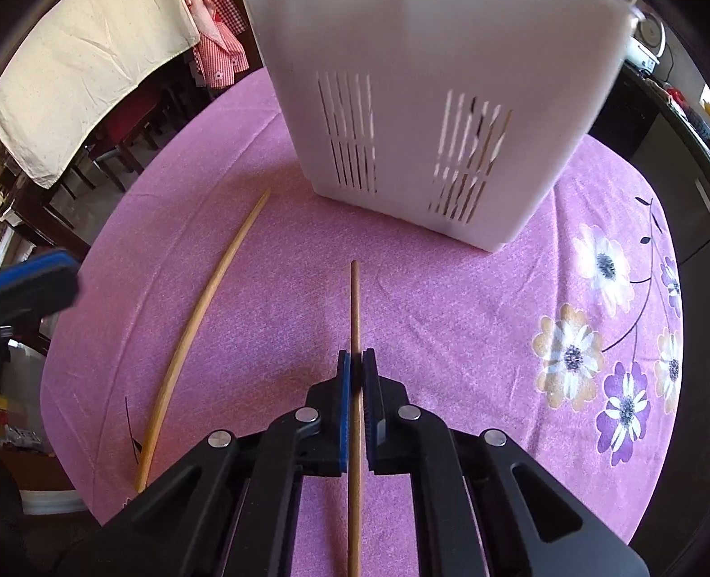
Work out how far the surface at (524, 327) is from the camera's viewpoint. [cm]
13.6 cm.
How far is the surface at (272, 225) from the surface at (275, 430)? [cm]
13.9 cm.
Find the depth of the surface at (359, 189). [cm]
15.5 cm.
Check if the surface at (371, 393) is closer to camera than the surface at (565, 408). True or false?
True.
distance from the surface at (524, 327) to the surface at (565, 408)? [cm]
5.7 cm.
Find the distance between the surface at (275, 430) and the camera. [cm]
7.1 cm.
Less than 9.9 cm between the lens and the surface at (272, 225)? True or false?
False.
